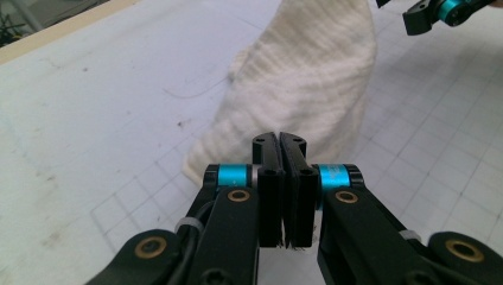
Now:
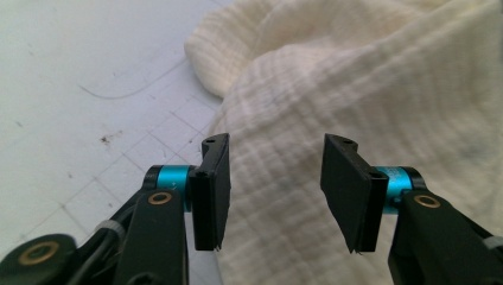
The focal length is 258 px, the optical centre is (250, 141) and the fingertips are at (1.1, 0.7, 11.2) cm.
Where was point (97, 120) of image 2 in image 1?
[175, 112]
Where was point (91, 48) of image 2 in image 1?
[171, 63]
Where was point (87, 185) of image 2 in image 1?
[169, 152]
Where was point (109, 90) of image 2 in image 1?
[182, 92]
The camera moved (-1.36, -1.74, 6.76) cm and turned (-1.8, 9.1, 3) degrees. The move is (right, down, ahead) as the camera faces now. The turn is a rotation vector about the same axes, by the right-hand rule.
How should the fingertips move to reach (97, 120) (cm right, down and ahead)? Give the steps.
In image 1: (175, 112)
Lens distortion: small
Corrected for the turn = (175, 112) rotated by (1.8, -9.1, -3) degrees = (126, 107)
Disparity in x = 126 − 97 = 29 px
Pixels from centre = 126 − 250 = -124 px
Depth = (focal length × move right − pixels from centre × move ahead) / disparity = (258 × (-1.36) − (-124) × 6.76) / 29 = (-350.88 − (-838.24)) / 29 = 487.36 / 29 = 16.8 cm
Right of the camera = (x − centre x) × depth / focal length = (97 − 250) × 16.8 / 258 = -10.0 cm
Down from the camera = (y − centre y) × depth / focal length = (120 − 141) × 16.8 / 258 = -1.4 cm
Offset = (right, down, depth) − fingertips = (-10.0, -1.4, 16.8) − (1.1, 0.7, 11.2) = (-11.1, -2.1, 5.6) cm
Would closing now pinch that exact spot? no
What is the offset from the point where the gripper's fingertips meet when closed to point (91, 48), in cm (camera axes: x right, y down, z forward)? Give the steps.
In image 1: (171, 63)
Lens distortion: small
Corrected for the turn = (171, 63) rotated by (1.8, -9.1, -3) degrees = (118, 54)
Disparity in x = 118 − 91 = 27 px
Pixels from centre = 118 − 250 = -132 px
Depth = (focal length × move right − pixels from centre × move ahead) / disparity = (258 × (-1.36) − (-132) × 6.76) / 27 = (-350.88 − (-892.32)) / 27 = 541.44 / 27 = 20.1 cm
Right of the camera ≈ -12.5 cm
Down from the camera ≈ -7.4 cm
Offset = (right, down, depth) − fingertips = (-12.5, -7.4, 20.1) − (1.1, 0.7, 11.2) = (-13.6, -8.1, 8.9) cm
Would closing now pinch that exact spot? no
